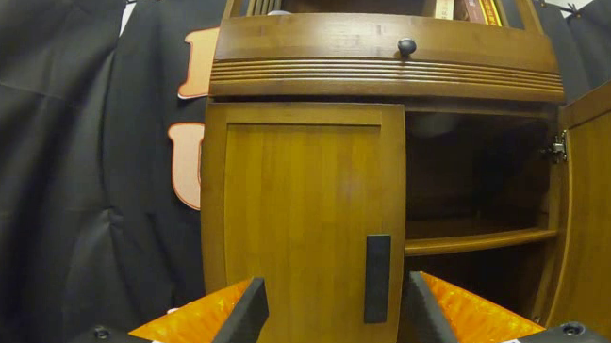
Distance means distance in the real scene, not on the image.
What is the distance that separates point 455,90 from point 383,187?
187mm

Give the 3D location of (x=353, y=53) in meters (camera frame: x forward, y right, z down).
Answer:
(0.392, 0.066, -0.190)

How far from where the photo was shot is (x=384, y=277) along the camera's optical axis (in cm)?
35.2

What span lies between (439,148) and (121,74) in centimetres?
114.0

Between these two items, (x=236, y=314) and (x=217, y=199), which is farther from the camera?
(x=217, y=199)

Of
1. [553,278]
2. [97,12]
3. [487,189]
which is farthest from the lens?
[97,12]

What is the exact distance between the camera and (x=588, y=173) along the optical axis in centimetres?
30.3

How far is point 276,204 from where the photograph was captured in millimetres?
409

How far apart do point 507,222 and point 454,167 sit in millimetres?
244

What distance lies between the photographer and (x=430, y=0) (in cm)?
58.6

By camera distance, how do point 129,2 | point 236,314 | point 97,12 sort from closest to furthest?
1. point 236,314
2. point 97,12
3. point 129,2

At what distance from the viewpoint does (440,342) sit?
86mm

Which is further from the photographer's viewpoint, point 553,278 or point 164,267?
point 164,267

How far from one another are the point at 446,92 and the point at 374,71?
0.11m

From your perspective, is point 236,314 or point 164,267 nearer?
point 236,314

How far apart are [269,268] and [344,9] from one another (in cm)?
83.3

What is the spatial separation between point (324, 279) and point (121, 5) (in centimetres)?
137.7

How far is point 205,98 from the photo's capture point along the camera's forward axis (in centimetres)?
95.0

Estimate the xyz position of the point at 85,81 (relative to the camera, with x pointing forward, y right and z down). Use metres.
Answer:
(0.796, -0.774, -0.321)

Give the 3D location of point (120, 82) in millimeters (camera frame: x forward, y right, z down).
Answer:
(950, -718, -359)

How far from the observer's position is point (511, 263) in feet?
1.65

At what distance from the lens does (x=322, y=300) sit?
1.314 feet

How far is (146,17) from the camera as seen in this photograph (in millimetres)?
1005
